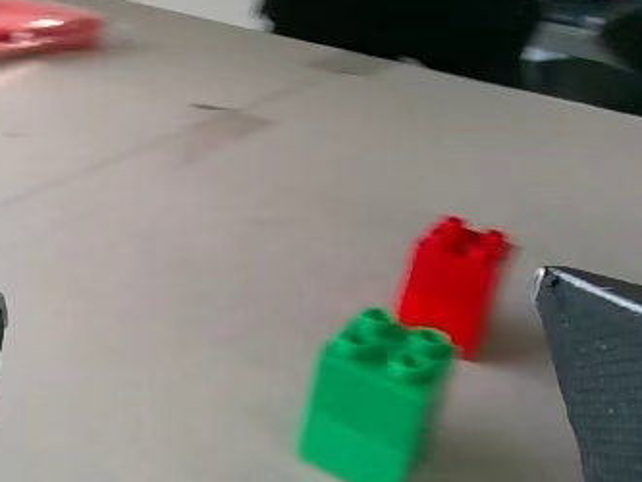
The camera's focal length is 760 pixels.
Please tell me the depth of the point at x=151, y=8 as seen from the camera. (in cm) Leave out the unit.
88.6
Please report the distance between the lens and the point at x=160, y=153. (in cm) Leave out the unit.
41.9
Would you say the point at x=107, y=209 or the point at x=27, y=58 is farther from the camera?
point at x=27, y=58
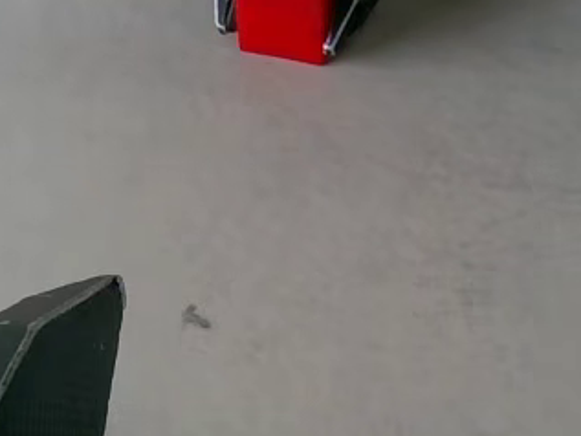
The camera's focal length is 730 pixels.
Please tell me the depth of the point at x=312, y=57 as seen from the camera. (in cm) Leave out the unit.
24.8
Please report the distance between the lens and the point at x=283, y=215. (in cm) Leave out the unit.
20.0
